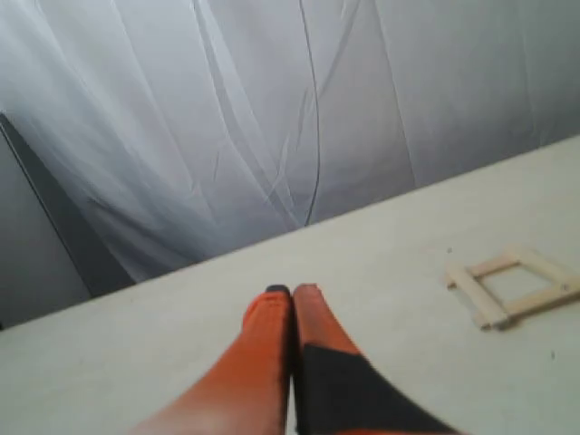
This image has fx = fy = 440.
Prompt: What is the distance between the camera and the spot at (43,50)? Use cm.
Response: 72.5 centimetres

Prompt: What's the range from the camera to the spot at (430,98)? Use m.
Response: 0.853 metres

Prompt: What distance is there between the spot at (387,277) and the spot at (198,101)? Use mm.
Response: 444 millimetres

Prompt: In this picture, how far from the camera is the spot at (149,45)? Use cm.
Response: 73.3 centimetres

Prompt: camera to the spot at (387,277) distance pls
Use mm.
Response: 563 millimetres

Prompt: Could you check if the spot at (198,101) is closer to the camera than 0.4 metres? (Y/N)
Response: N

